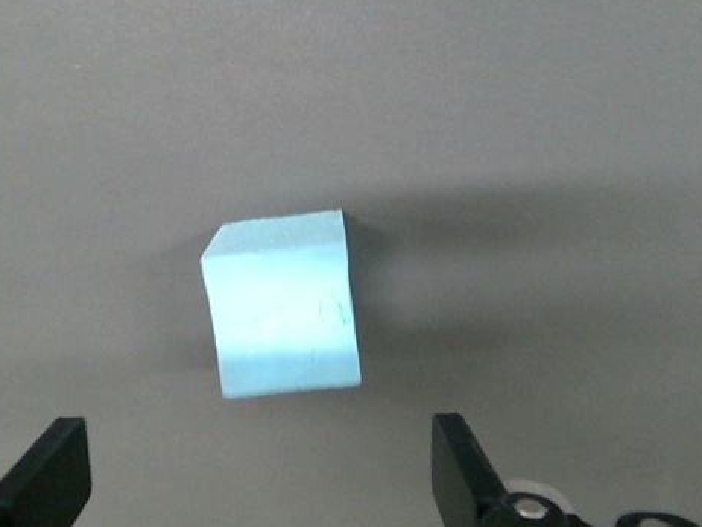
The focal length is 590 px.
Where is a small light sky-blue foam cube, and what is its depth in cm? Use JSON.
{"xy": [275, 271], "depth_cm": 22.5}
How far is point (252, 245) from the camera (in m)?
0.238
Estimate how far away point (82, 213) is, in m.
0.287
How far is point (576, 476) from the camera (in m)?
0.306
